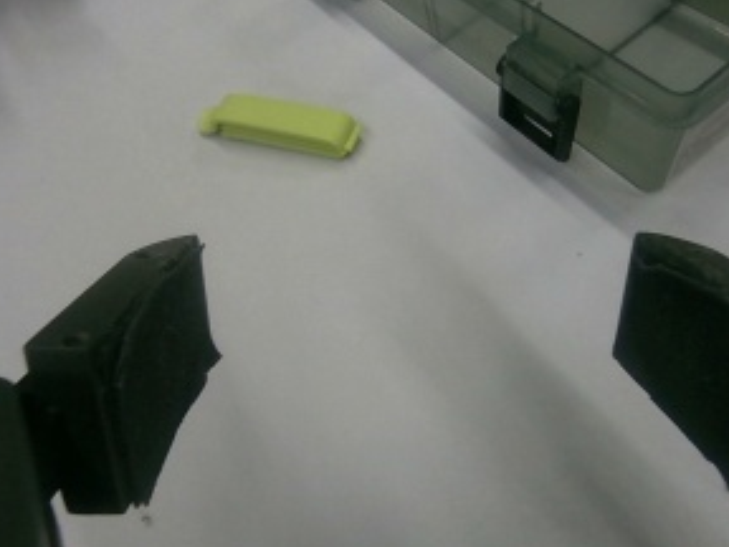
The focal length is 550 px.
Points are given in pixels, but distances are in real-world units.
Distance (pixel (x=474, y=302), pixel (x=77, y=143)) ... 18 cm
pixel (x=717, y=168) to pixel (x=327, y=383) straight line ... 13 cm
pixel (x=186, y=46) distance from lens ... 24 cm
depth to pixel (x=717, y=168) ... 15 cm
